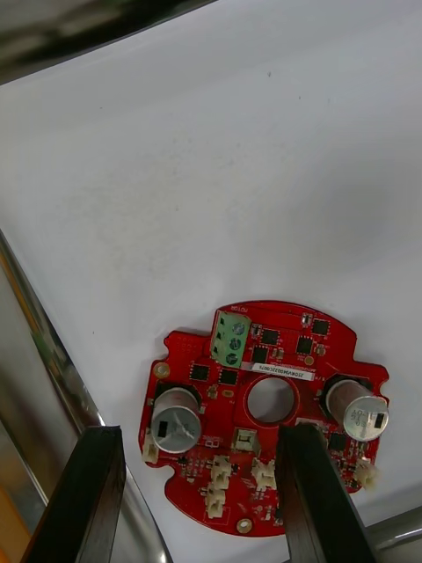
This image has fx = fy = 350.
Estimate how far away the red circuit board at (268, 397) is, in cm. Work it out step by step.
Real size ≈ 9.2 cm
Opposite edges: (242, 536), (286, 302)
Apparent size = √((286 - 242)² + (536 - 302)²) = 238 px
Depth = focal length × real size / apparent size = 350 × 9.2 / 238 = 13.5 cm
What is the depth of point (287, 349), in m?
0.127
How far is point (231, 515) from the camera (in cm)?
12.9
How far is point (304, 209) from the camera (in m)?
0.120
